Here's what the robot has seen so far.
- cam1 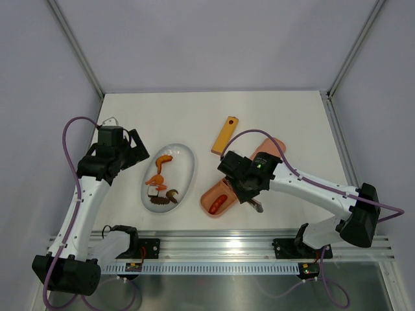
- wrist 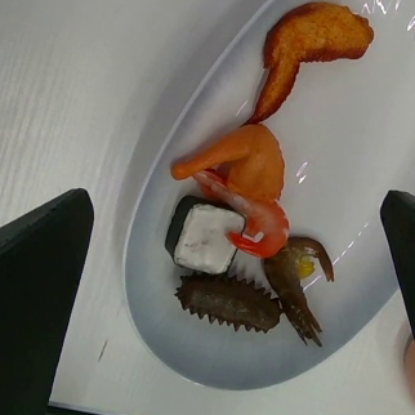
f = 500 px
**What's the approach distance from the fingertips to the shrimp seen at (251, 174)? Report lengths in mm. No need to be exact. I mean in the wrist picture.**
105 millimeters

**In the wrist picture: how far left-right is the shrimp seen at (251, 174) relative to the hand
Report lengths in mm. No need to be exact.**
right: 4 millimeters

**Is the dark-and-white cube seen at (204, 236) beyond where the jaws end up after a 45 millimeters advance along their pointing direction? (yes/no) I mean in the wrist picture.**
yes

